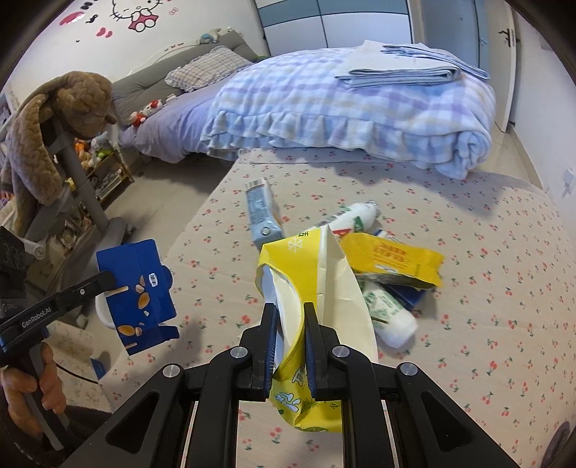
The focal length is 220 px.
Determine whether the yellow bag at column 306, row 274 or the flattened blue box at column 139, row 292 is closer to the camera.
yellow bag

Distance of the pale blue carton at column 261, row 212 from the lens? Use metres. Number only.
0.268

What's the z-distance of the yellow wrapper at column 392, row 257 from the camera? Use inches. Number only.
8.5

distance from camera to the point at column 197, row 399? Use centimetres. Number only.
6.2

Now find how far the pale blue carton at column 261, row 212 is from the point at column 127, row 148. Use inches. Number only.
65.5

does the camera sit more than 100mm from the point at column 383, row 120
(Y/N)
Y

